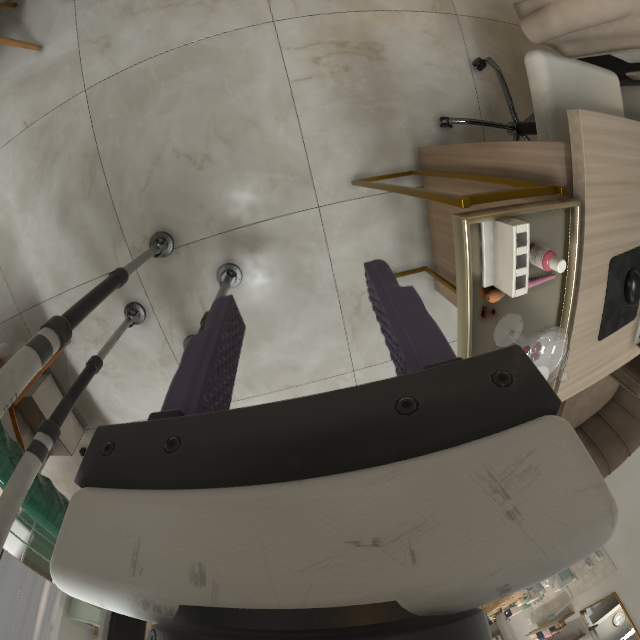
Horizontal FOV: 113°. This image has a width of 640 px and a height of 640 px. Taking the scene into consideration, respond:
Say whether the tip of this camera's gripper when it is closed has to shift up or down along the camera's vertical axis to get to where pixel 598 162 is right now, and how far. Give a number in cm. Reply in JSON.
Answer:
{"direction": "up", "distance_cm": 27.0}

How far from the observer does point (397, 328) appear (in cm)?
10.0

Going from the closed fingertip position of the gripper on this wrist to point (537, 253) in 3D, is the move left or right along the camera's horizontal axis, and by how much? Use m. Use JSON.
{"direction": "right", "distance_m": 0.366}

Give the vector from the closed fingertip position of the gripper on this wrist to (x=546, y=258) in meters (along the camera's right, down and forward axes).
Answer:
(0.371, -0.087, 0.271)

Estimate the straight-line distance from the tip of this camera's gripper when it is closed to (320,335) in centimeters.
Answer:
116.7

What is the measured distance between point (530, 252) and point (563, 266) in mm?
67

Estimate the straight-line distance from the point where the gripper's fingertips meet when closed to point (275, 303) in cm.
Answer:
108.9

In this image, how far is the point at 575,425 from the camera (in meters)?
1.236

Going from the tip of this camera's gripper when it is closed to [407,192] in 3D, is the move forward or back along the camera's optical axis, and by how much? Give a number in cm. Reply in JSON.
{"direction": "forward", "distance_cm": 46.6}

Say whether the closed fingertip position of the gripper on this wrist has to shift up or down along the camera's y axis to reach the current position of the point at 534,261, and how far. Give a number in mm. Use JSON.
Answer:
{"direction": "up", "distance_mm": 86}

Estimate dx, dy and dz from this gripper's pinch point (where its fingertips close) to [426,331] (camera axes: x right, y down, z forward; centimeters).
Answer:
(4.1, 1.5, -5.8)

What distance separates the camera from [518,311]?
0.511 metres

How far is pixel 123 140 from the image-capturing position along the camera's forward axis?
0.870 m

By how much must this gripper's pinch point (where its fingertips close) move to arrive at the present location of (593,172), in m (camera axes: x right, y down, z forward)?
(0.491, -0.249, 0.231)

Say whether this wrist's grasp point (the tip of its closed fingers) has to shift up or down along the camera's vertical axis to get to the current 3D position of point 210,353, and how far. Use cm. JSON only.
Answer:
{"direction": "down", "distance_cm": 2.4}

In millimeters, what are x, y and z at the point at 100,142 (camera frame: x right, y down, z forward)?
(-790, -639, 851)

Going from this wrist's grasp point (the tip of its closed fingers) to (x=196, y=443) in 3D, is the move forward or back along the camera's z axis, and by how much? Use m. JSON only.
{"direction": "back", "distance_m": 0.090}

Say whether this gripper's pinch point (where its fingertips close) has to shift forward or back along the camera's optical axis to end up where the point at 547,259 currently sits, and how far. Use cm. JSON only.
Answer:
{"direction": "forward", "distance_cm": 27.0}

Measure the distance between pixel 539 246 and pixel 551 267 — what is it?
0.151 ft

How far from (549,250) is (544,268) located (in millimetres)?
31
